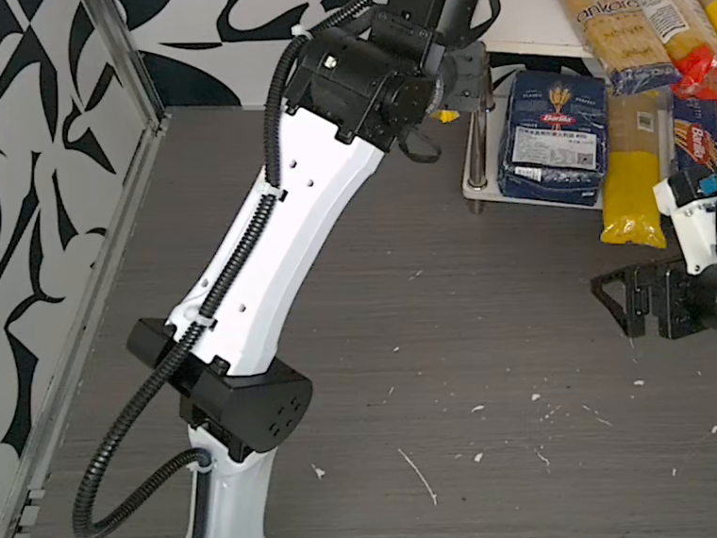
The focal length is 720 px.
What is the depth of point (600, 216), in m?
1.003
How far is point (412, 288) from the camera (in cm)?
101.7
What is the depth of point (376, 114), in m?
0.488
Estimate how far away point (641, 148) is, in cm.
107.3
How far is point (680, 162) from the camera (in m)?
1.037
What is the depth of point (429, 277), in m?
1.023
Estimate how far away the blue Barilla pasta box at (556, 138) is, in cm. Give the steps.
Edges: (502, 133), (610, 142)
Real size ≈ 15.3 cm
Size in pixels = √((610 − 502)² + (142 − 133)²) = 108 px
Distance = focal length × real size ÷ size in pixels = 720 × 15.3 ÷ 108 = 102.0 cm
